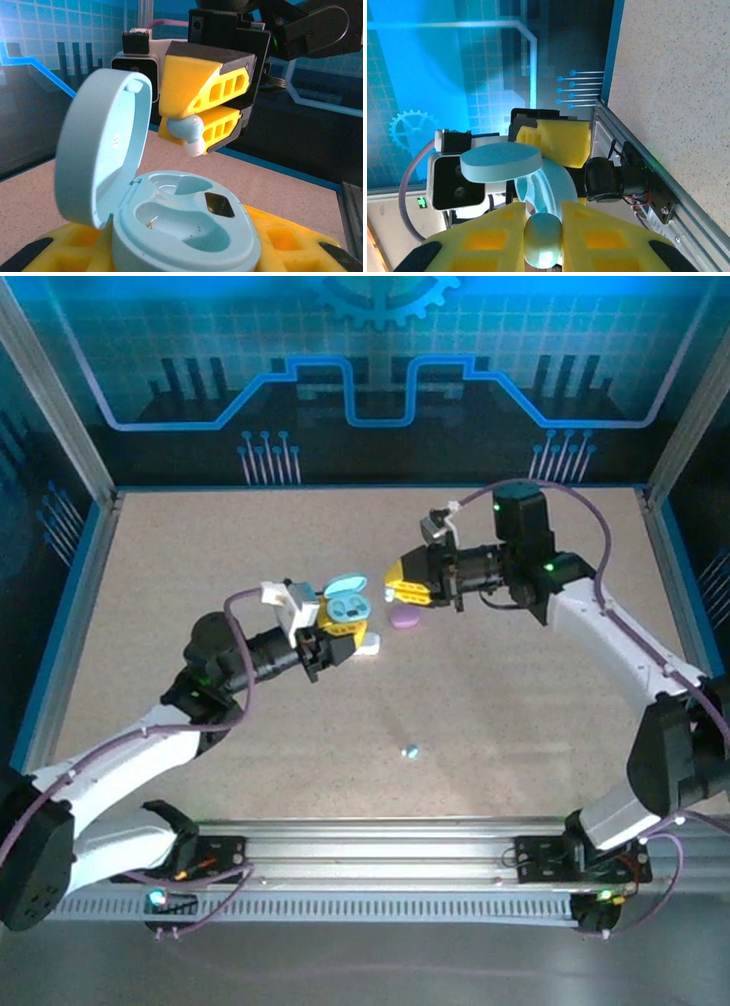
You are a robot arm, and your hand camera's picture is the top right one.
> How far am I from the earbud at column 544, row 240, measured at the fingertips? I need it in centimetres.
about 1.0 centimetres
